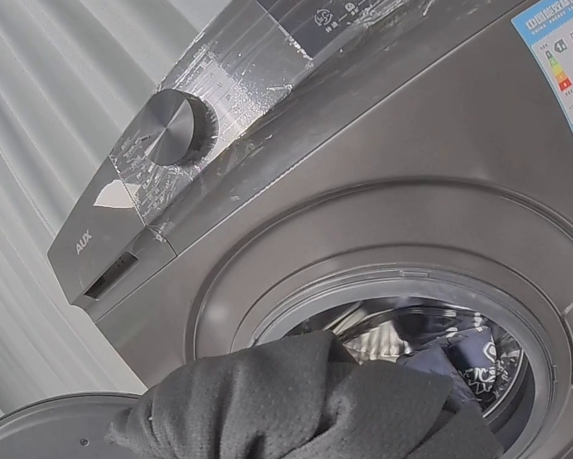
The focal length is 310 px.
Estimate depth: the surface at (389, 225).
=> 0.228 m.
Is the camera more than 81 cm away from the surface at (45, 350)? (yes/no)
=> Yes.
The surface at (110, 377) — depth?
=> 1.187 m.
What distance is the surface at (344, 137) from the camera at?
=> 0.207 m.
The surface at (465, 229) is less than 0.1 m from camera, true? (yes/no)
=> No.
